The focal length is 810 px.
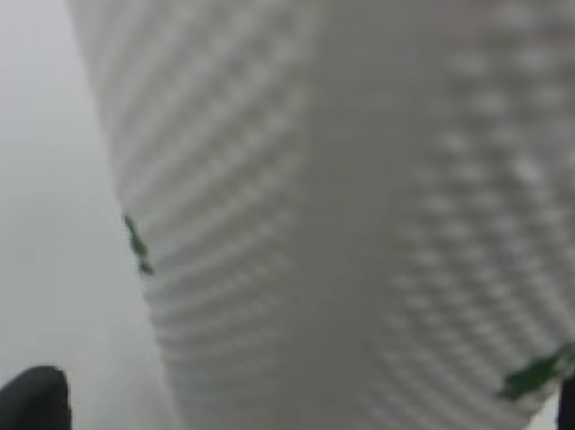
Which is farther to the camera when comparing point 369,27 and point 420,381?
point 420,381

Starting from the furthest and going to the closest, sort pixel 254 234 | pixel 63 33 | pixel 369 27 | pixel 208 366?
pixel 63 33 → pixel 208 366 → pixel 254 234 → pixel 369 27

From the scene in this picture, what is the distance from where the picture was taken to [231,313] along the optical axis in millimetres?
79

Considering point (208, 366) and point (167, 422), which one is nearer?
point (208, 366)

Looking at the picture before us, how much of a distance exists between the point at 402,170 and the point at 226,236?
0.02m

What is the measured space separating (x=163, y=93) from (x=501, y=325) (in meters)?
0.03

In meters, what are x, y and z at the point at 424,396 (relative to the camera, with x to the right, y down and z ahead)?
(0.014, 0.018, 0.080)

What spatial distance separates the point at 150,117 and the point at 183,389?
5.6 cm

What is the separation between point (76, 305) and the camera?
155 mm

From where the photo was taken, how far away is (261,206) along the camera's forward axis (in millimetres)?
62

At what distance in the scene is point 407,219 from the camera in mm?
57

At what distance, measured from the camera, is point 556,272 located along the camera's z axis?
0.06 metres

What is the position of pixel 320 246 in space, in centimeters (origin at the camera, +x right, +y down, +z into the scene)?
(0.3, 0.2, 6.2)

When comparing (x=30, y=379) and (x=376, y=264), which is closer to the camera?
(x=376, y=264)

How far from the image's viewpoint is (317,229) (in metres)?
0.06

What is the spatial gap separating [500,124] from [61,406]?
0.270 feet

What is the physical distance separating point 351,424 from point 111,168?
11.1cm

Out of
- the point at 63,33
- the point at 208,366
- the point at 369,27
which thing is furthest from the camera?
the point at 63,33

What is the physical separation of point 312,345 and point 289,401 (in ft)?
0.05

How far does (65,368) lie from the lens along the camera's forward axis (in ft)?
0.48

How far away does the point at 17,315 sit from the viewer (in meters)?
0.15

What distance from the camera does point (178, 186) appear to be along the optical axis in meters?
0.07

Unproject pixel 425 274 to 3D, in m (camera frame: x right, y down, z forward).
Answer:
(0.011, 0.005, 0.062)
